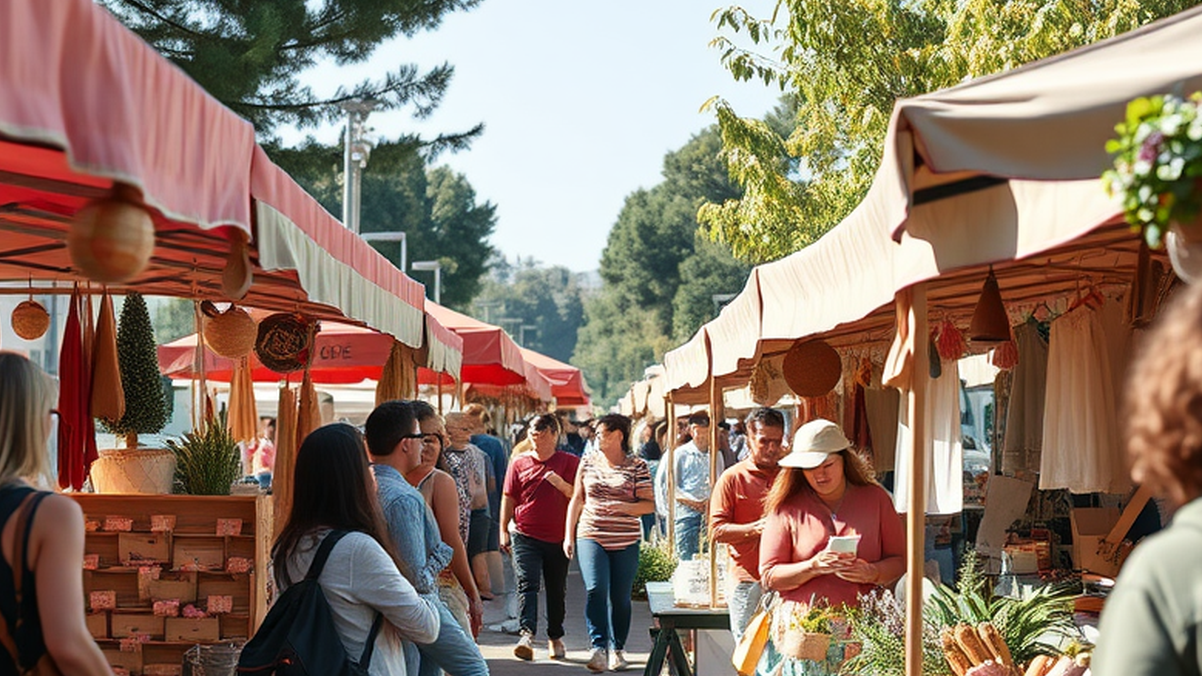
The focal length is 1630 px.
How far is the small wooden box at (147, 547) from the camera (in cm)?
668.0
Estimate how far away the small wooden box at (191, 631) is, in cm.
664.1
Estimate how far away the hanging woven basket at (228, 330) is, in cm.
768.8
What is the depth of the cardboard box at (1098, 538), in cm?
781.2
